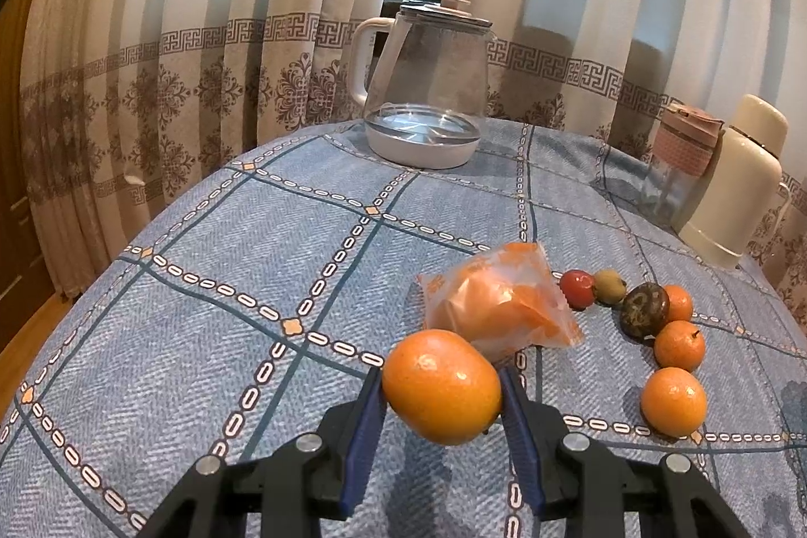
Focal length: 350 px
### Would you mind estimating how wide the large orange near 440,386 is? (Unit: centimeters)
4 cm

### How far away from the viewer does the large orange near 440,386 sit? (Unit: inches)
4 in

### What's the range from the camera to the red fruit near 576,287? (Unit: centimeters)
23 cm

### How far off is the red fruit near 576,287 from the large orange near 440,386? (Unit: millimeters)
170 mm

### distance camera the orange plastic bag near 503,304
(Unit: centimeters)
16 cm

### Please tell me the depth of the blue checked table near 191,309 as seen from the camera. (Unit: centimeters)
16 cm

